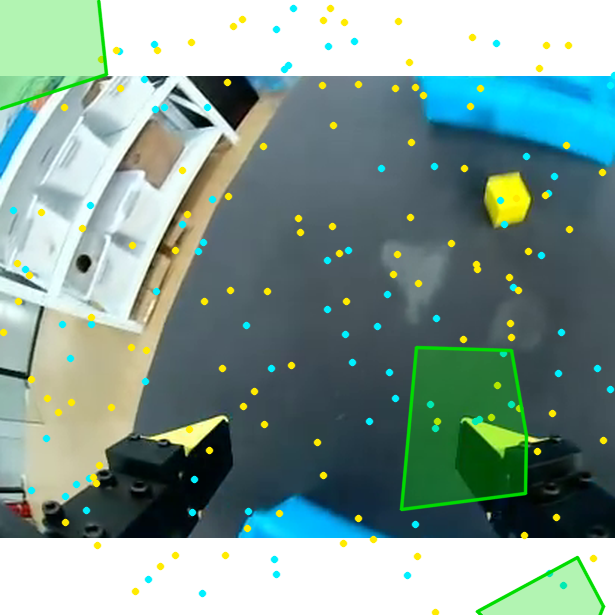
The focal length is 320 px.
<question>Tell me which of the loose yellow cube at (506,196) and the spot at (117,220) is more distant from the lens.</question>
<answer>the spot at (117,220)</answer>
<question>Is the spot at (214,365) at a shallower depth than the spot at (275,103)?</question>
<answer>yes</answer>
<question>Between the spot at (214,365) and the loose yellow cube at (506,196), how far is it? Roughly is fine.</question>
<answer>approximately 0.32 m</answer>
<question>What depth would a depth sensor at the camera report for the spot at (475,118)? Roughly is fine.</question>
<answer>approximately 0.25 m</answer>
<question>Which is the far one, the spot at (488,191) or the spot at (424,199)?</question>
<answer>the spot at (424,199)</answer>
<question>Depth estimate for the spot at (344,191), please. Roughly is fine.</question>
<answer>approximately 0.31 m</answer>
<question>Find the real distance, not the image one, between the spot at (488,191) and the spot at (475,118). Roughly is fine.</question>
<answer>approximately 0.11 m</answer>
